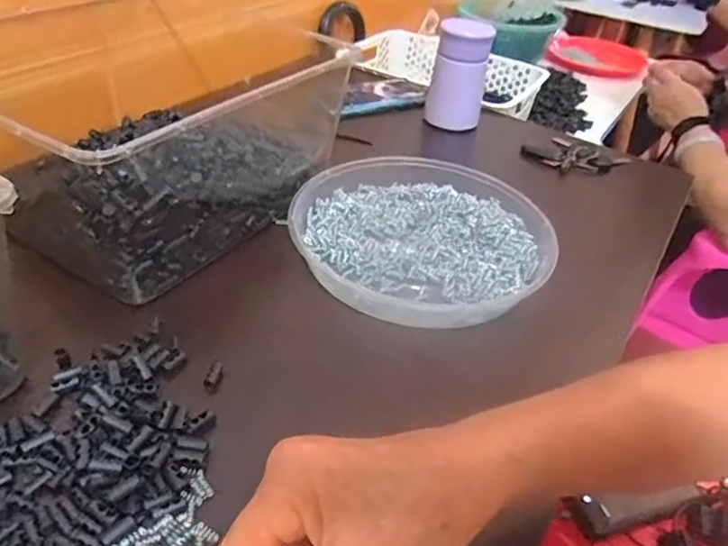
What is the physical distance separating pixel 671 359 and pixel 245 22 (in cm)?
68.5

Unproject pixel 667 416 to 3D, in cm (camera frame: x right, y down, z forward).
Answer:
(14.5, 6.9, 27.8)

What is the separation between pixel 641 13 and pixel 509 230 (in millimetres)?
1410

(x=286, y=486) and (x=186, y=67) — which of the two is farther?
(x=186, y=67)

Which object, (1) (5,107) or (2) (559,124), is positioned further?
(2) (559,124)

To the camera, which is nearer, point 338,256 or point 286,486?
point 286,486

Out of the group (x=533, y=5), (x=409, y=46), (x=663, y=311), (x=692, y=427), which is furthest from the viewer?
(x=533, y=5)

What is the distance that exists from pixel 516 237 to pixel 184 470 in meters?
0.352

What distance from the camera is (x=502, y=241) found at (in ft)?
1.778

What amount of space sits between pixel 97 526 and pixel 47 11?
51.2 cm

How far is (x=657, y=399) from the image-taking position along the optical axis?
281mm

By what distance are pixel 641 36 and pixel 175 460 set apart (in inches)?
82.12

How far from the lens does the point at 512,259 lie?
523 mm

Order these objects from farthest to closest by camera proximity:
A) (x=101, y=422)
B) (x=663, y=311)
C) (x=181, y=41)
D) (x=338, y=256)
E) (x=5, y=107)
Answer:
(x=663, y=311) > (x=181, y=41) > (x=5, y=107) > (x=338, y=256) > (x=101, y=422)

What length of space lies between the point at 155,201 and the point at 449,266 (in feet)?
0.826

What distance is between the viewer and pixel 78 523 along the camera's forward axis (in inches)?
12.36

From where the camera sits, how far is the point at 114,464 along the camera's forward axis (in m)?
0.334

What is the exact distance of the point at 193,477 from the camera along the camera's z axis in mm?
343

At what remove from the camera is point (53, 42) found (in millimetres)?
601

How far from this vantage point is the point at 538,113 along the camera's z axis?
1089mm

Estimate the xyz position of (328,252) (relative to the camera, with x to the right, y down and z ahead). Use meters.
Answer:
(-0.032, -0.018, 0.526)

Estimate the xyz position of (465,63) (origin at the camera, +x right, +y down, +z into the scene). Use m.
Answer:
(0.125, -0.259, 0.721)

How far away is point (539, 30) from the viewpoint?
1268 millimetres
